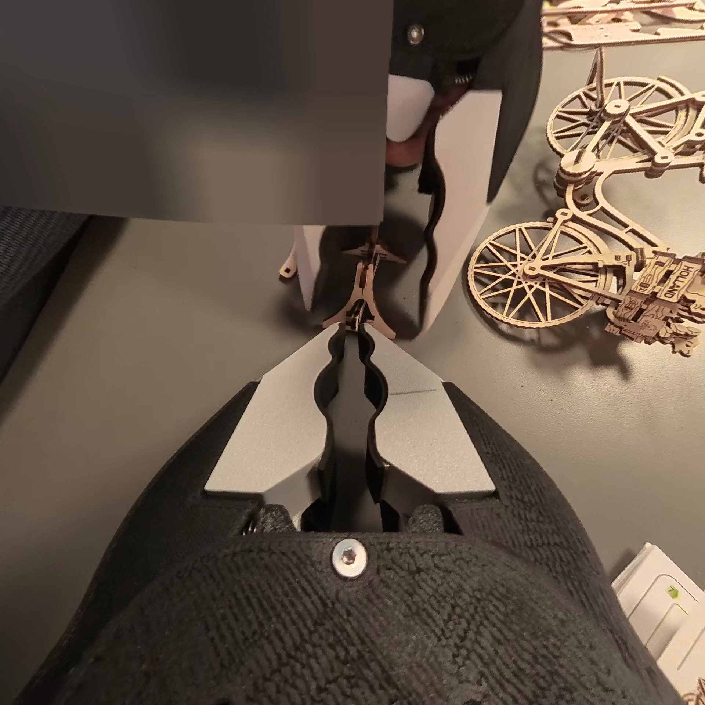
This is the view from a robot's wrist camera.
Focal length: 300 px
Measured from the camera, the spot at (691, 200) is 0.19 m away.
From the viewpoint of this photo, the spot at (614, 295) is 0.14 m away.
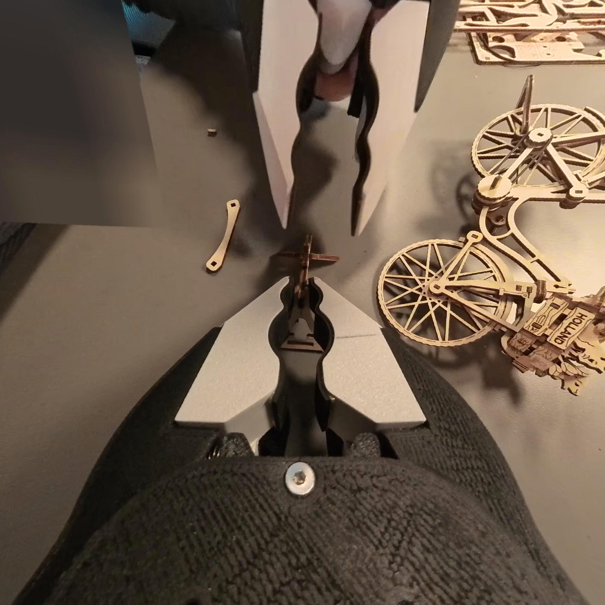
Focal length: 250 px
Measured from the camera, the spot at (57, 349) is 0.15 m away.
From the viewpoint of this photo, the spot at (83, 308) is 0.16 m away.
